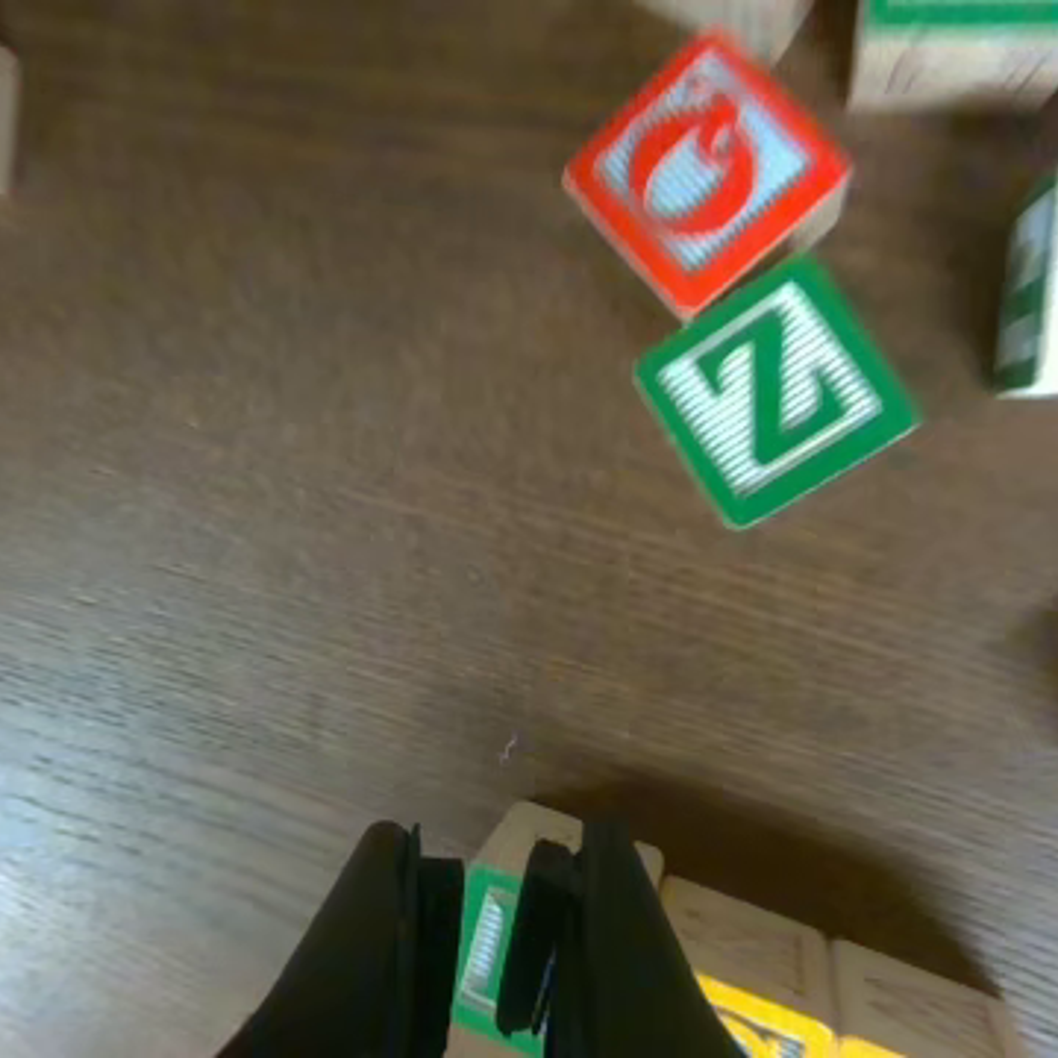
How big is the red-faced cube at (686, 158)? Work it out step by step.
Physical size ≈ 3.1 cm
Opposite edges: (631, 103), (776, 249)
Apparent size = √((776 - 631)² + (249 - 103)²) = 206 px
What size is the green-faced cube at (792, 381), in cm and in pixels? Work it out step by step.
Physical size ≈ 3.0 cm
Opposite edges: (682, 455), (865, 333)
Apparent size = √((865 - 682)² + (455 - 333)²) = 220 px
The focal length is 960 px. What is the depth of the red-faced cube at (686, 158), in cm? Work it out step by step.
Distance = focal length × physical size / apparent size = 960 × 3.1 / 206 = 14.4 cm
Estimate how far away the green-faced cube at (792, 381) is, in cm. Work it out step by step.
Distance = focal length × physical size / apparent size = 960 × 3.0 / 220 = 13.1 cm
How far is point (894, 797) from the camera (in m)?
0.17
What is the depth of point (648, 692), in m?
0.18
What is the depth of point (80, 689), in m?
0.22
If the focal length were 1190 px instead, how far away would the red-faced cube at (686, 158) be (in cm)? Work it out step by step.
Distance = focal length × physical size / apparent size = 1190 × 3.1 / 206 = 17.9 cm
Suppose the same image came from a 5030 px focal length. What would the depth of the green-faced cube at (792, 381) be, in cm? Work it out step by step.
Distance = focal length × physical size / apparent size = 5030 × 3.0 / 220 = 68.6 cm
